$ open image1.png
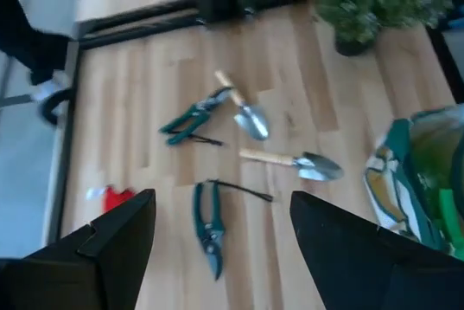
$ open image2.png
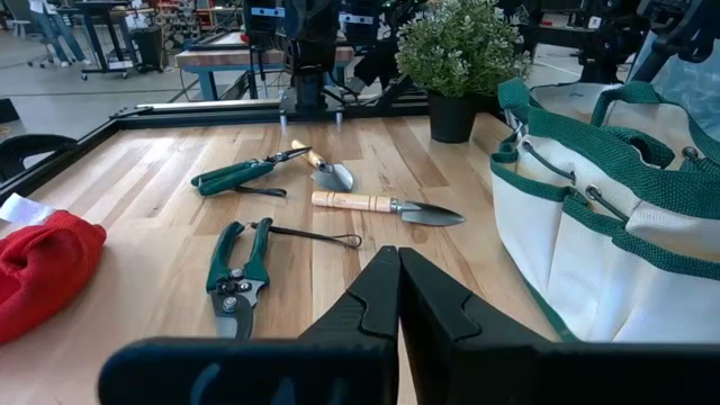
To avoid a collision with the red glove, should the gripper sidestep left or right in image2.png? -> right
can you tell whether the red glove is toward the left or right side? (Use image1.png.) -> left
